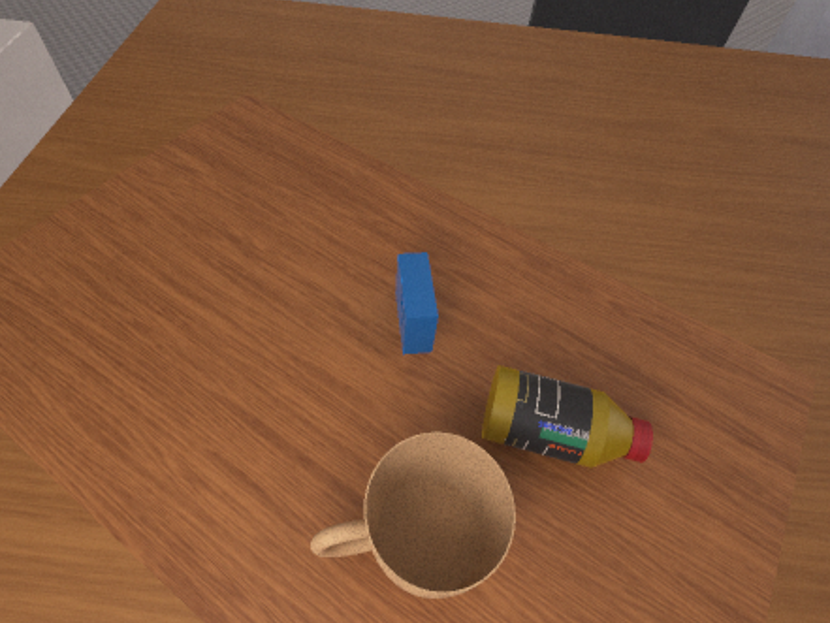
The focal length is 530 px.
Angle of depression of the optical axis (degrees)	56
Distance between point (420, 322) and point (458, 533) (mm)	150
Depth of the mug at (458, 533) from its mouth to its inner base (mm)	72
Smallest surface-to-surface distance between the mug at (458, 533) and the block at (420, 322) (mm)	98
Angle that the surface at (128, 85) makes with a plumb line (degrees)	90
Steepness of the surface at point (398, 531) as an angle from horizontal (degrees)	0
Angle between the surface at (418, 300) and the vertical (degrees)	90
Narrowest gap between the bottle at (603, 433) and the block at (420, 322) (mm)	55
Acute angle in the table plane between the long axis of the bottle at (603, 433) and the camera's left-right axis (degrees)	14
